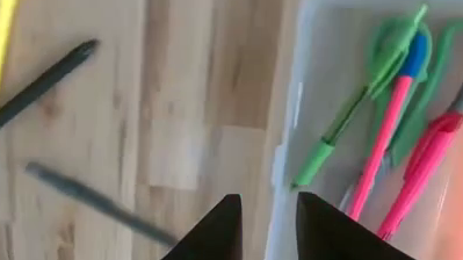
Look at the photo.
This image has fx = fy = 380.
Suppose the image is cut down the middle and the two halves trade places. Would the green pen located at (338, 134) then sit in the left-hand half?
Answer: Yes
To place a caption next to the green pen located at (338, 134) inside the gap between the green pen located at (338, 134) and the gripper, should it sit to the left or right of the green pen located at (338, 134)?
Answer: Left
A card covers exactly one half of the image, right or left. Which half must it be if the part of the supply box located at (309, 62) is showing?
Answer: Left
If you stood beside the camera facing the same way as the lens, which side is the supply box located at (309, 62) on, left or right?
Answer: Right
